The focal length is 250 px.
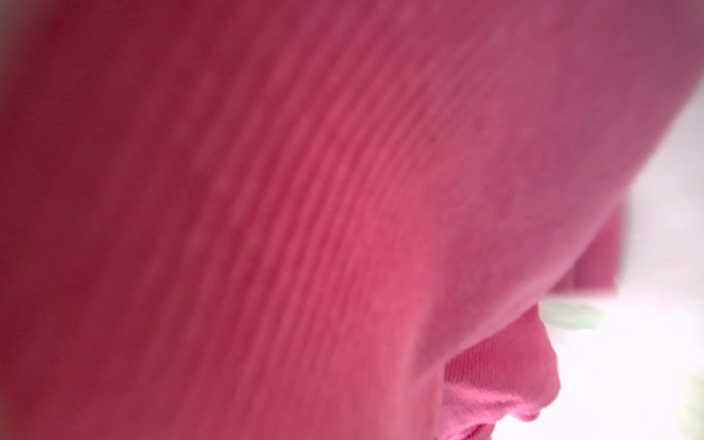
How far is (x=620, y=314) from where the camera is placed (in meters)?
0.121

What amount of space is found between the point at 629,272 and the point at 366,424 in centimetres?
12.9

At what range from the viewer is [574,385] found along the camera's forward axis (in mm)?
158

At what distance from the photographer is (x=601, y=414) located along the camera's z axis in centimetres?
15.3

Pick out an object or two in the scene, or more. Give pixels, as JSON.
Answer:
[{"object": "pants", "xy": [304, 228]}]

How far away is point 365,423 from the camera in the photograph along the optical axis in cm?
6.8

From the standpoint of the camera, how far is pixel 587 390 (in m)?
0.152

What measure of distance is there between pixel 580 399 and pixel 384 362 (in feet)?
0.566

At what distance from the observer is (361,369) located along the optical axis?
7.1cm

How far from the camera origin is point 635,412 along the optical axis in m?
0.137

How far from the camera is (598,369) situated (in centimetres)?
14.2

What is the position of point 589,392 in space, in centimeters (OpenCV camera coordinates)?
(14.6, 9.6, 15.2)

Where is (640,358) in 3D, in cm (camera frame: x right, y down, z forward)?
(14.4, 6.2, 12.3)

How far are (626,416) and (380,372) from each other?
17.4 cm

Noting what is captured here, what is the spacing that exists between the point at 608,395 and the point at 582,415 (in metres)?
0.032
